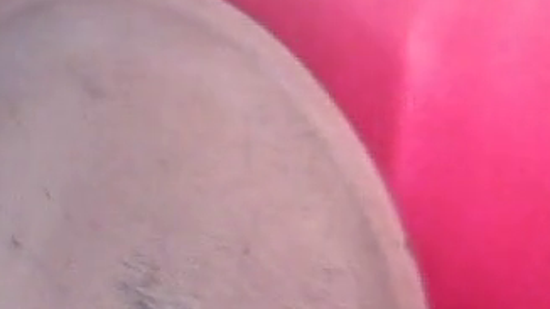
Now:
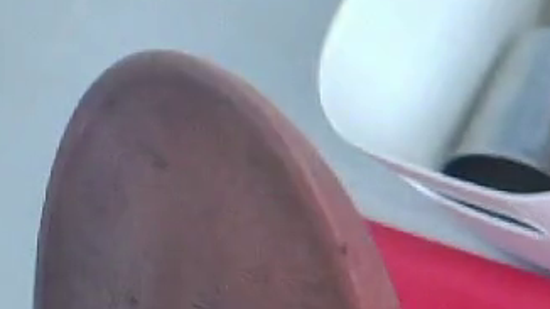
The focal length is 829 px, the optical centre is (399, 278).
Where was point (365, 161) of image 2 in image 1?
out of view
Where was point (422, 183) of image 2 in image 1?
out of view
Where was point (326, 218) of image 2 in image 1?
moved
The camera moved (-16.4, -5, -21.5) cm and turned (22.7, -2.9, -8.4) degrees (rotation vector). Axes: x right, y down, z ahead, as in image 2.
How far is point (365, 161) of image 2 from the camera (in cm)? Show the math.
Match in image 1: out of view, so can't triangulate
Depth ≈ 54.5 cm
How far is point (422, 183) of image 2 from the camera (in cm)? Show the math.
Match in image 1: out of view, so can't triangulate
Depth ≈ 34.7 cm
